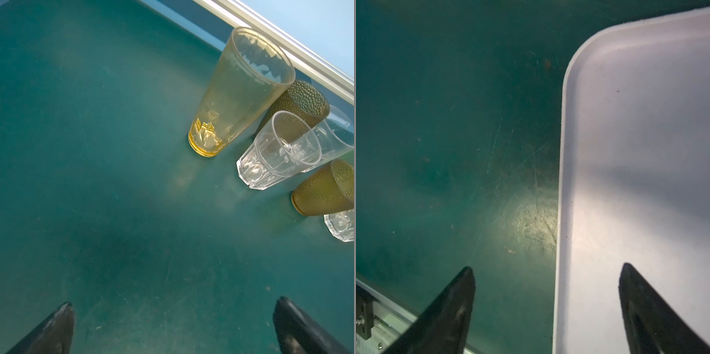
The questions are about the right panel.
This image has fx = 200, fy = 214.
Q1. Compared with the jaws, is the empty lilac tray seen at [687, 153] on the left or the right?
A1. Right

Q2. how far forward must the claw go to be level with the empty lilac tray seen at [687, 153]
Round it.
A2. 0.05 meters

